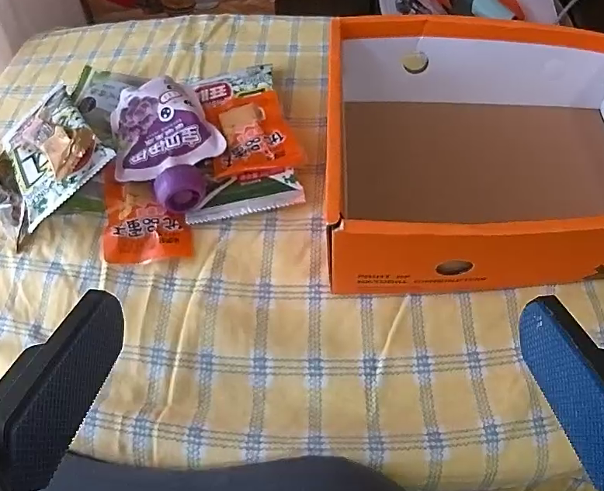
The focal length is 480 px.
Q: At what distance from the camera does point (157, 93) appear? Reply in plain English.
A: Along the camera's viewing axis, point (157, 93) is 32.4 cm out.
Q: For my depth test, please say which of point (465, 185) and point (329, 10) is the farther object. Reply in plain English.
A: Between point (465, 185) and point (329, 10), the one lying at greater depth is point (329, 10).
Q: Is it more than 16 cm from the camera to point (441, 371)? Write 1 for yes and 0 for no.
A: 1
Q: Tell me the distance from the camera to point (142, 53). Reply in plain English.
A: The z-distance from the camera to point (142, 53) is 40.6 cm.
Q: Let me know the depth of point (238, 109). Reply in plain English.
A: Judging by eye, point (238, 109) is 33.2 cm from the camera.
Q: Tell me the distance from the viewpoint to point (88, 214). Reply in plain English.
A: Point (88, 214) appears at a camera distance of 30.9 cm.
Q: I'm wondering how far point (157, 93) is from point (329, 10). Reply in plain English.
A: distance from point (329, 10) to point (157, 93) is roughly 52.0 cm
